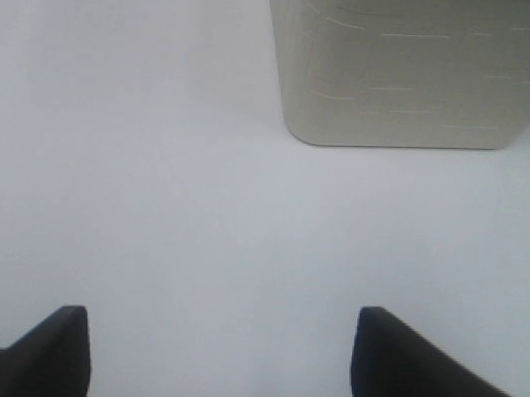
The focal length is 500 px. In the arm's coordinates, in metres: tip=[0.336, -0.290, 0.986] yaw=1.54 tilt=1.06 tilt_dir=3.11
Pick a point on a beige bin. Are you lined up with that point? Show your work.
Beige bin: at (402, 78)
Where the gripper would land if lowered straight down: below the image
Offset right in the image ≈ 0.142 m
Offset up in the image ≈ 0.264 m
Image right, in the arm's axes = (cos(yaw), sin(yaw)) = (cos(1.54), sin(1.54)) = (0.031, 1.000)
Image up, in the arm's axes = (-sin(yaw), cos(yaw)) = (-1.000, 0.031)
Move = offset right × image right + offset up × image up = 0.142 × (0.031, 1.000) + 0.264 × (-1.000, 0.031) = (-0.260, 0.150) m
New position = tip + move = (0.336, -0.290) + (-0.260, 0.150) = (0.076, -0.140) m
Distance to move = √((-0.260)² + 0.150²) = 0.300 m
Lined up (within 0.02 m)? 0.300 ≥ 0.02, so no
